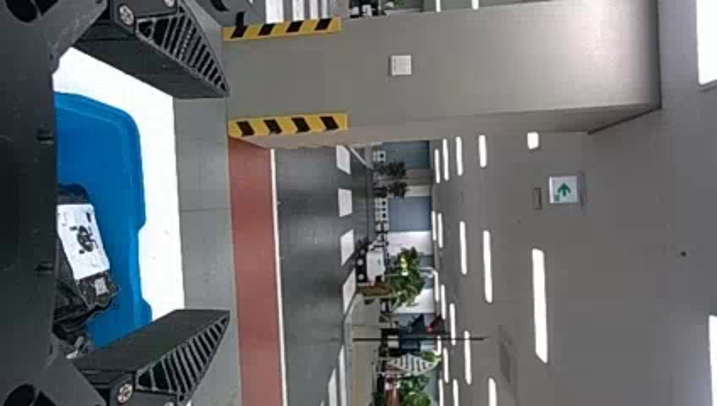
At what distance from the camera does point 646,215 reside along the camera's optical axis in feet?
7.654

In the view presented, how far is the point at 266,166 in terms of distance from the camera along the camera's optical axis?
10.639 feet

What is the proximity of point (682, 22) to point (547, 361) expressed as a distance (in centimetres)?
346.9

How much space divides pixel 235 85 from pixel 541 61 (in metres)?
1.943

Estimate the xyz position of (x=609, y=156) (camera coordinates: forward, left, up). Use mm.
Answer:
(2705, -1821, 334)

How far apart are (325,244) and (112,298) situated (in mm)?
5331

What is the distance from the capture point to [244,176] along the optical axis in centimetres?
275.9

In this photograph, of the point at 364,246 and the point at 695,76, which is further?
the point at 364,246

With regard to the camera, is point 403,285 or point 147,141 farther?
point 403,285

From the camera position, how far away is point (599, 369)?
3.014 m

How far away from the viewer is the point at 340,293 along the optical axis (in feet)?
21.928

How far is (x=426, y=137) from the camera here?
296.2 cm

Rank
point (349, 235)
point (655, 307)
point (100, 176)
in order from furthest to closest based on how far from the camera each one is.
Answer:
point (349, 235), point (655, 307), point (100, 176)

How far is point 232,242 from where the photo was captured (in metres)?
2.426

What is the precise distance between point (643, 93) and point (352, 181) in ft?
24.274

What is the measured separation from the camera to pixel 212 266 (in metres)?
2.152

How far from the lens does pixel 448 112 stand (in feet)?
7.473

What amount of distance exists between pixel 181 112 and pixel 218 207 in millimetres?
613

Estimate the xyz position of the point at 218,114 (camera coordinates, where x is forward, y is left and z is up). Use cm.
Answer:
(232.7, 92.4, 55.5)

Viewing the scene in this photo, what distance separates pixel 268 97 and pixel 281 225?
151.9 cm

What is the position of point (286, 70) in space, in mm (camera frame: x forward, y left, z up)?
(2385, 506, 855)

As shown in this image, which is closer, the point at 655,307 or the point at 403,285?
the point at 655,307

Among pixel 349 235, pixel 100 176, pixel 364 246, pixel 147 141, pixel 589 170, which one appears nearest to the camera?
pixel 100 176
